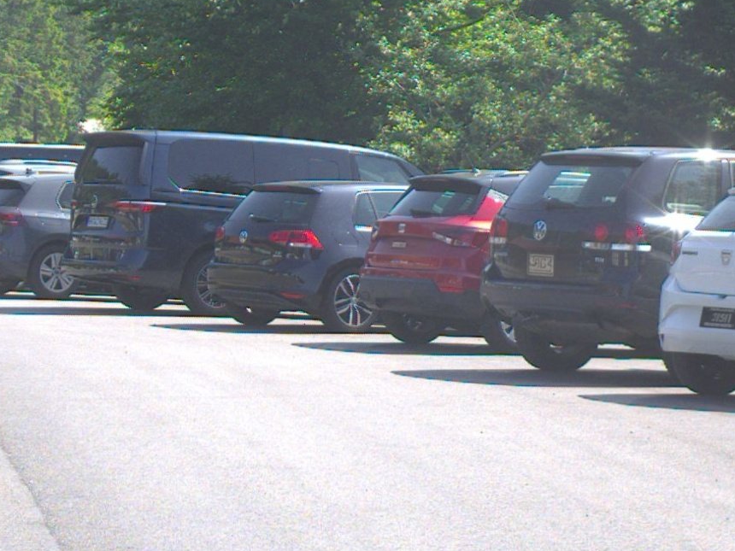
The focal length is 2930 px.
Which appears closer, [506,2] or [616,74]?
[616,74]

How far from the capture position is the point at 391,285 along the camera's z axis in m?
25.0

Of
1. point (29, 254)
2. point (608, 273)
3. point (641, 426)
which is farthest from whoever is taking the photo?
point (29, 254)

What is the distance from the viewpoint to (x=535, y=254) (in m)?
21.5

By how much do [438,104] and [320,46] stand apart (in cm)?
505

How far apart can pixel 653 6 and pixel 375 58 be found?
8.12 metres

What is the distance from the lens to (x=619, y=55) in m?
36.9

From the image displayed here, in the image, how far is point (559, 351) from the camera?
22.3 meters

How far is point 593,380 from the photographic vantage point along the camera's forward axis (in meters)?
21.1

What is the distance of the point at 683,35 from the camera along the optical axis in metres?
33.6

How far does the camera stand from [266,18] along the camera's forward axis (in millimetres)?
39705

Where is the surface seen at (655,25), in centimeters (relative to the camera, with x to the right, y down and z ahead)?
(326, -282, 3339)

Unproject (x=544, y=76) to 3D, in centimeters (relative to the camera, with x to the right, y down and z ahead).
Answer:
(243, -271, 4023)

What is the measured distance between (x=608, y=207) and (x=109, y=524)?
9867mm

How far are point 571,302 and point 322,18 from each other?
796 inches

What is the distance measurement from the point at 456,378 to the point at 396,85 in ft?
65.1

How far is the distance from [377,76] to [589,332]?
1950cm

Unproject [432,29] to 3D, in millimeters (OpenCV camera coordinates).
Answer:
(880, -3296, 39492)

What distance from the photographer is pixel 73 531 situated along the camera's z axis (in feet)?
37.6

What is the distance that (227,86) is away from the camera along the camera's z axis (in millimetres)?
41709

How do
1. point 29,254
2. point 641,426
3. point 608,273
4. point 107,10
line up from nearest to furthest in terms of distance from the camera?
point 641,426, point 608,273, point 29,254, point 107,10

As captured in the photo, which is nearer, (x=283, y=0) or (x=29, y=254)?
(x=29, y=254)

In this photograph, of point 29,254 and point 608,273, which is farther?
point 29,254
